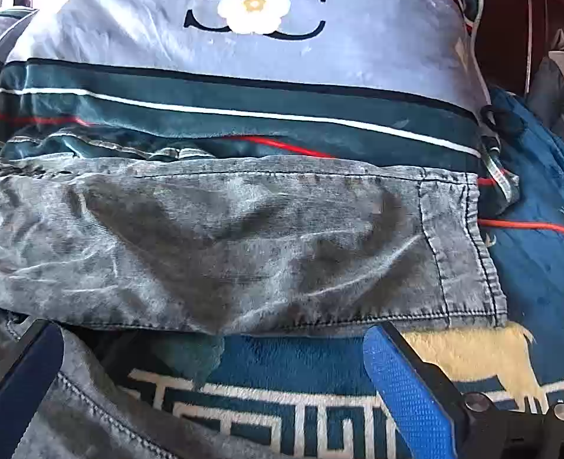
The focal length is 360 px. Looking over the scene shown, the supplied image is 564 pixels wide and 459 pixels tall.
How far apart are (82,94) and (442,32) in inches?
17.60

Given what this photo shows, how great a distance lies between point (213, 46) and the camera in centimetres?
37.3

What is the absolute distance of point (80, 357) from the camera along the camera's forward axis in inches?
7.76

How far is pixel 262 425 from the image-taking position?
0.214m

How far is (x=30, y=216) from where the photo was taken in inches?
9.85

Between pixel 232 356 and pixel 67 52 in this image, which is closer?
pixel 232 356

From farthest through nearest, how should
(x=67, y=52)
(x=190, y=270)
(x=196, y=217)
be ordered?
(x=67, y=52) → (x=196, y=217) → (x=190, y=270)

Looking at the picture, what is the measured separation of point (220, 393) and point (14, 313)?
0.163m

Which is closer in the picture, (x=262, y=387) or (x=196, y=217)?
(x=262, y=387)

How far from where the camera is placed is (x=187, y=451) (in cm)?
18.2

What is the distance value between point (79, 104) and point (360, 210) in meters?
0.336

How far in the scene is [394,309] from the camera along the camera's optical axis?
0.871 ft

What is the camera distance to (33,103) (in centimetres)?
35.9

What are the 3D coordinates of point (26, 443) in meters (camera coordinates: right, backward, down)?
(-0.153, -0.158, 0.141)

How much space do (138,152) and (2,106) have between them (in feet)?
0.717

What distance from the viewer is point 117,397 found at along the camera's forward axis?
0.191 m

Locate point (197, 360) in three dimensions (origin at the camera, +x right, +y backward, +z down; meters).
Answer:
(-0.057, -0.240, 0.093)

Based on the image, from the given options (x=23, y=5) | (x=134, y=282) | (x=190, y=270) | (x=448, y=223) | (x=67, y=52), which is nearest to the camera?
(x=134, y=282)

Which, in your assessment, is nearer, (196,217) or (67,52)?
(196,217)

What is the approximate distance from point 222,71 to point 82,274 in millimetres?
266

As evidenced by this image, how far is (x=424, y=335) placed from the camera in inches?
10.24

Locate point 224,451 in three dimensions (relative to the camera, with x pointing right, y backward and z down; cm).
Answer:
(-2.8, -18.8, 13.4)

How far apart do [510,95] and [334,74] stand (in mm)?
305
